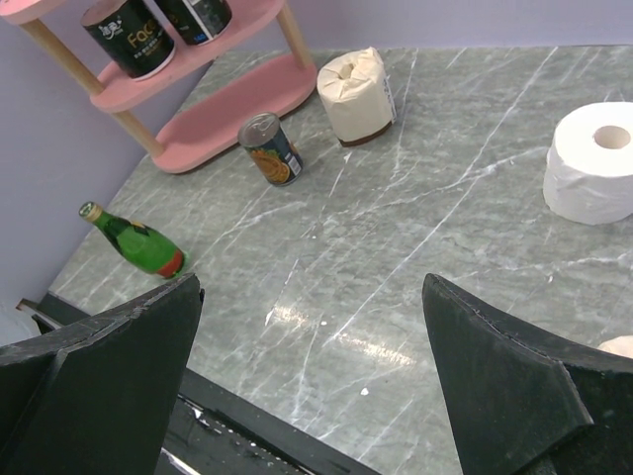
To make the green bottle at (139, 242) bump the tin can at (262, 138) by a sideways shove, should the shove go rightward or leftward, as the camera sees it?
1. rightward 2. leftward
1. rightward
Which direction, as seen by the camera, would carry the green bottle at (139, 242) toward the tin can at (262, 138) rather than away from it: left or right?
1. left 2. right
2. right
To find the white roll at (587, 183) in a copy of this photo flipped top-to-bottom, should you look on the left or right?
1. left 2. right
2. right
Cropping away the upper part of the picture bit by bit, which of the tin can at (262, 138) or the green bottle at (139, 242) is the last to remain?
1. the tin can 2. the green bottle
2. the green bottle
